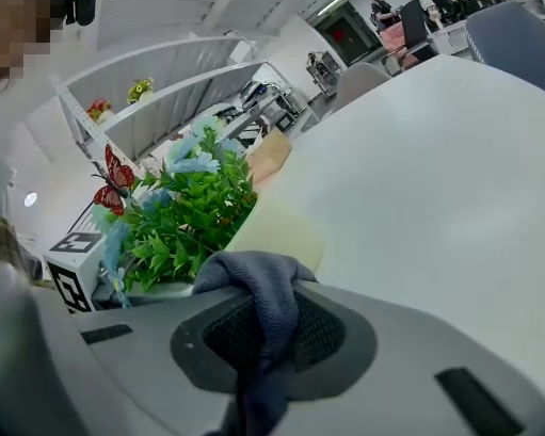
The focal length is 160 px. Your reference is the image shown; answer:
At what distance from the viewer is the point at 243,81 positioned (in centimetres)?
155.5

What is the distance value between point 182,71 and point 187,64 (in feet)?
0.310

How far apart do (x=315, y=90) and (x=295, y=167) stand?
19.229 feet

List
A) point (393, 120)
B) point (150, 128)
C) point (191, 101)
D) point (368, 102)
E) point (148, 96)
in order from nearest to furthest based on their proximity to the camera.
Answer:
1. point (393, 120)
2. point (368, 102)
3. point (148, 96)
4. point (150, 128)
5. point (191, 101)

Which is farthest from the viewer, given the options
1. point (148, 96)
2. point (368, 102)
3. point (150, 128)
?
point (150, 128)

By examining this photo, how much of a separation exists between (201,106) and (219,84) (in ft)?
0.871

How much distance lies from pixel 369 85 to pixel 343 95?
0.176 meters

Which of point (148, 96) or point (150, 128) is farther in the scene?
point (150, 128)

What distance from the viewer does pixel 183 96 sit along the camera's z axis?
87.6 cm

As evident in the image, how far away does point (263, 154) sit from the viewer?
15.19 inches

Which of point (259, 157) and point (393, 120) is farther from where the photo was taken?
point (259, 157)

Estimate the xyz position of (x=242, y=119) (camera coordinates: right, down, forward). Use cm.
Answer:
(-21.0, -66.8, 97.6)

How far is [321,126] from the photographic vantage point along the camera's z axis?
0.397 meters

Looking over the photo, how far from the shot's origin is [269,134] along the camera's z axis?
40.0cm

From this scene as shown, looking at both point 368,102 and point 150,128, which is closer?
point 368,102

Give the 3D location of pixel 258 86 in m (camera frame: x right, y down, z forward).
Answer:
(-0.146, -1.288, 1.290)

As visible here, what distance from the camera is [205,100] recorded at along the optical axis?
1.231 meters

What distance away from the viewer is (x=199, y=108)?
1.273 metres

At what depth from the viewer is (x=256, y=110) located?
3.526 ft

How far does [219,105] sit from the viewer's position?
102.3cm

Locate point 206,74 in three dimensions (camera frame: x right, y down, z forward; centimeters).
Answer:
(-48.7, -101.5, 84.7)

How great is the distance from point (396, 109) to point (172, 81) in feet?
6.283

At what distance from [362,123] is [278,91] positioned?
1529 millimetres
